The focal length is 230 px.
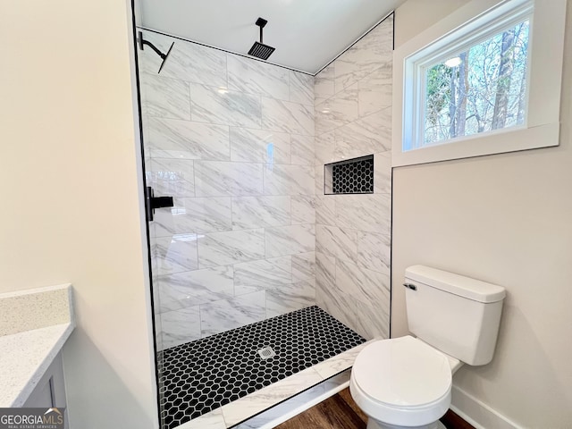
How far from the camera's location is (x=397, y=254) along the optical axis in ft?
5.43

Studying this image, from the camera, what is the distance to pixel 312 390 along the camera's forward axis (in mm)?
1451

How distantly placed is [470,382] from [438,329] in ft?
1.26

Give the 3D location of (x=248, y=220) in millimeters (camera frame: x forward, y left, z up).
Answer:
(2166, 351, -55)

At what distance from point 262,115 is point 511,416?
2.57 m

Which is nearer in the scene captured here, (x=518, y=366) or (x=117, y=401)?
(x=117, y=401)

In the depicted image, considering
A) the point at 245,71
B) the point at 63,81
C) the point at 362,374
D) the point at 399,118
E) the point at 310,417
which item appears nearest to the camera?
the point at 63,81

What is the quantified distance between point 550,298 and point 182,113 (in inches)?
97.4

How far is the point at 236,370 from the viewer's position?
1.64 m

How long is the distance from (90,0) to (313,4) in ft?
4.41

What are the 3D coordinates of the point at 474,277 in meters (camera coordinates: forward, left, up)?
(1.23, -1.01, -0.34)

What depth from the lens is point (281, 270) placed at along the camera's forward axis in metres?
2.36

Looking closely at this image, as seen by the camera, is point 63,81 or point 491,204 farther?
point 491,204

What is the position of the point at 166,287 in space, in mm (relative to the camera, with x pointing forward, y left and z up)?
(1853, 965, -589)

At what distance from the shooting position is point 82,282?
29.7 inches

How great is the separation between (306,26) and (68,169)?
5.97ft

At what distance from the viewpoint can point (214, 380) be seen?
1558mm

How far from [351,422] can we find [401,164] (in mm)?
1587

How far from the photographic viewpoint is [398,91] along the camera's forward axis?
1.58 m

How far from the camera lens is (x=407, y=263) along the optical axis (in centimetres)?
158

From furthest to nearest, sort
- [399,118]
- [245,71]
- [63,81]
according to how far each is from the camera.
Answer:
[245,71] > [399,118] > [63,81]

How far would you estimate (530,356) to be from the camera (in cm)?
105

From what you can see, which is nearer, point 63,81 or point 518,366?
point 63,81
